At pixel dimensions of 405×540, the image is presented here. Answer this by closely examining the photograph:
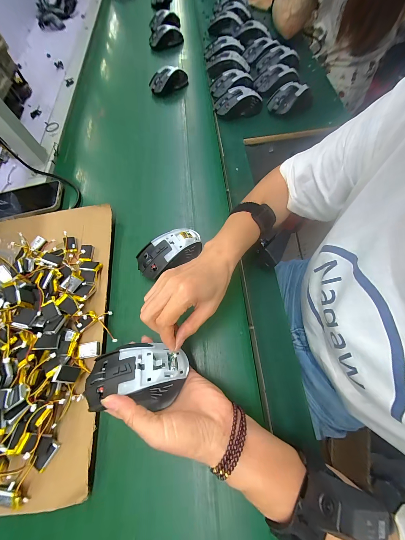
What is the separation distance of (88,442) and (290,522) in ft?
0.770

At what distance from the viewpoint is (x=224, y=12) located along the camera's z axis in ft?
2.214

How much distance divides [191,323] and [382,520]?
8.72 inches

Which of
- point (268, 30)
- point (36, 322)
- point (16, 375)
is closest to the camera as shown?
point (16, 375)

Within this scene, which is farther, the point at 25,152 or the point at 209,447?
the point at 25,152

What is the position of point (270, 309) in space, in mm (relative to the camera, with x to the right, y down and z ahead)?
(106, 61, 326)

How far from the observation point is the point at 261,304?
330 mm

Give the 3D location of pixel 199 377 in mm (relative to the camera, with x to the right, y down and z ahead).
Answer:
(-3, 130, 254)

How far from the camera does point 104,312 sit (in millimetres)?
331

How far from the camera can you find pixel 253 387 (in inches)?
11.03

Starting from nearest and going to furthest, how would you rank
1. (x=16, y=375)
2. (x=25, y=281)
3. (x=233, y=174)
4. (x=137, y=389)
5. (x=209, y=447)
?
1. (x=209, y=447)
2. (x=137, y=389)
3. (x=16, y=375)
4. (x=25, y=281)
5. (x=233, y=174)

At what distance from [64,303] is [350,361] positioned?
1.262ft

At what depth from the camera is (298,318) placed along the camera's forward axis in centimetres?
41.2

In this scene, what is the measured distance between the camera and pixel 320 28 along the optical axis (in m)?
0.650

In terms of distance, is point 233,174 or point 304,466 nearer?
point 304,466

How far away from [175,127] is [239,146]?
0.317m

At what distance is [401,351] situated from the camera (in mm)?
196

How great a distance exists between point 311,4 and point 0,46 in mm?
828

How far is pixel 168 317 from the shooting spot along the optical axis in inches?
8.45

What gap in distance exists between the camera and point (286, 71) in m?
0.507

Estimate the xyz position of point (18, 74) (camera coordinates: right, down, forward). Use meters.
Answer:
(-0.571, -0.606, 0.648)

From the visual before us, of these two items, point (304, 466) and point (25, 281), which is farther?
point (25, 281)

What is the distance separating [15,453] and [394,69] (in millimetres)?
1637
